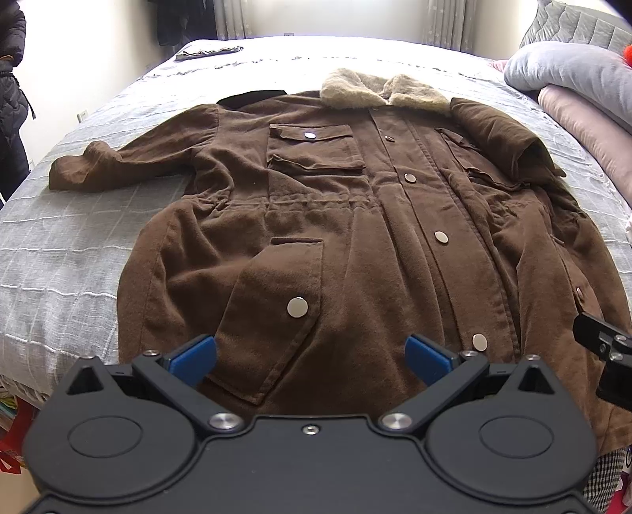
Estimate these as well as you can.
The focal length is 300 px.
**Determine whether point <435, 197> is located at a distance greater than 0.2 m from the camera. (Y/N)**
Y

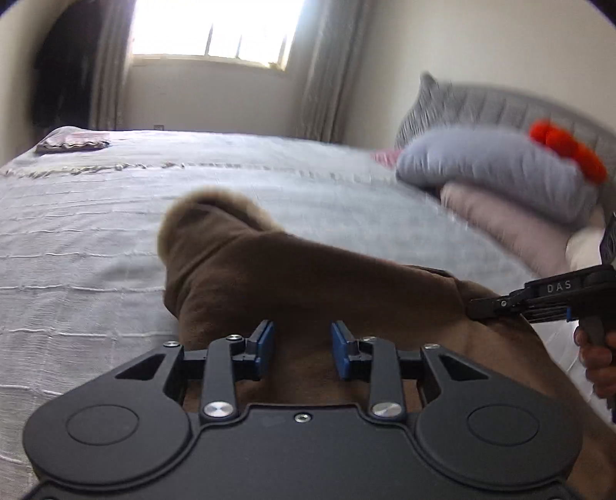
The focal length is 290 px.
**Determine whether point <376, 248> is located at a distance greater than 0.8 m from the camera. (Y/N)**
N

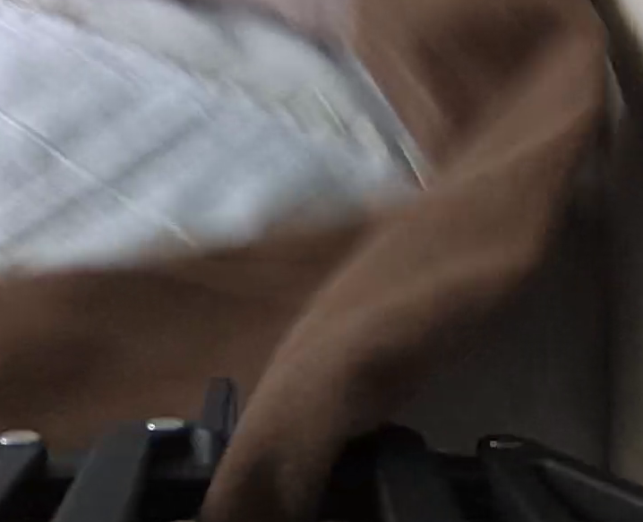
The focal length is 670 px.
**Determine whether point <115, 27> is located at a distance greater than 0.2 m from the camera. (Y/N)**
Y

